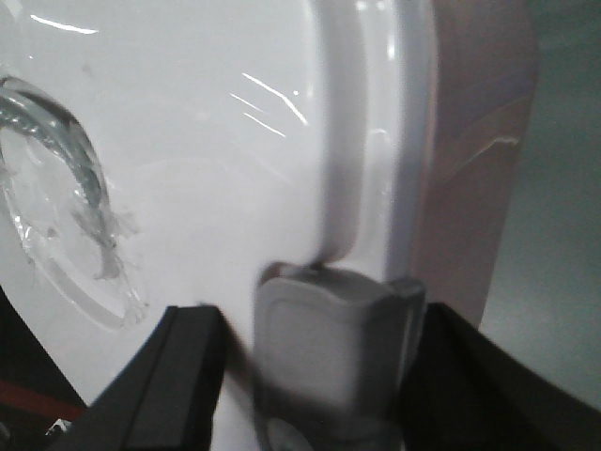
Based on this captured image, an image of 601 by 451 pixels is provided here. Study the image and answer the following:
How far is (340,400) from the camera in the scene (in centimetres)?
9.0

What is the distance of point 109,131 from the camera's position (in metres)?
0.117

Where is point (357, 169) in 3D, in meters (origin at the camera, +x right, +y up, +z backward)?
(0.011, 0.007, -0.087)

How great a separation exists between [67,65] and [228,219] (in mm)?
59

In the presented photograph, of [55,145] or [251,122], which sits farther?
[55,145]

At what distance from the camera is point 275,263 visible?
0.099 metres

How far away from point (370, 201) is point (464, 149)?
0.029 meters

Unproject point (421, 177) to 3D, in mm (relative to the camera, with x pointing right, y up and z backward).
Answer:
(23, 6, -89)

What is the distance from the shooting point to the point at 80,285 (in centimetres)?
17.7

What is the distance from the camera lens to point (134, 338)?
16.3cm

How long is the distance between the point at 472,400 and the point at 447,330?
19 mm

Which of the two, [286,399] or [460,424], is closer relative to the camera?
[460,424]

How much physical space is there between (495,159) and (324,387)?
7.5 centimetres

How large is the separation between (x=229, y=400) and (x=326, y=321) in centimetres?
5.0

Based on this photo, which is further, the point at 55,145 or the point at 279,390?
the point at 55,145

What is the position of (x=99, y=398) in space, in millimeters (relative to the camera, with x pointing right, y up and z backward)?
(-34, -32, -79)

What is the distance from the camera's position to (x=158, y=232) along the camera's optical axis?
0.118 meters

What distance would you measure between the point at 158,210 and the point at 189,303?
0.96 inches

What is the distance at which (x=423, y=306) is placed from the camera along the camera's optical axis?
0.299ft

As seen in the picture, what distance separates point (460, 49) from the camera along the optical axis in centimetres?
8.9

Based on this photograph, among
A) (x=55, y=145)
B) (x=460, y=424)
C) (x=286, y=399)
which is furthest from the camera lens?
(x=55, y=145)

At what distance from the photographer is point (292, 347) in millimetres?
92

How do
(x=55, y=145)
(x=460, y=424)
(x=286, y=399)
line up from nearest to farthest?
1. (x=460, y=424)
2. (x=286, y=399)
3. (x=55, y=145)
